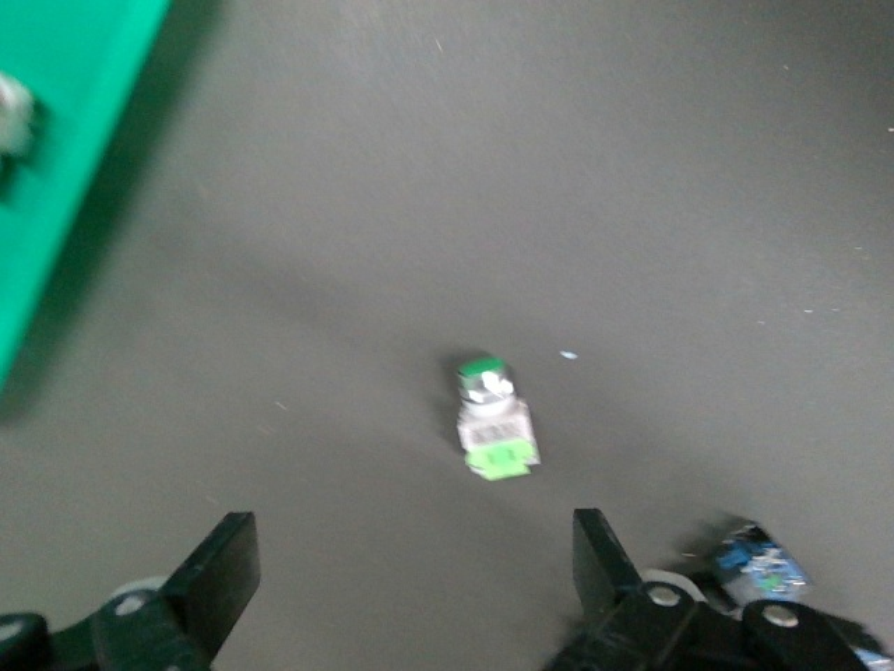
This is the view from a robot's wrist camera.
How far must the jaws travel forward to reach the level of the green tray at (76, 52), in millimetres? 140
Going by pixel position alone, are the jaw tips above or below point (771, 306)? below
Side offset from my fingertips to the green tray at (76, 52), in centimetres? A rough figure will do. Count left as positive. +19
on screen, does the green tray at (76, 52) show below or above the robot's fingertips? above
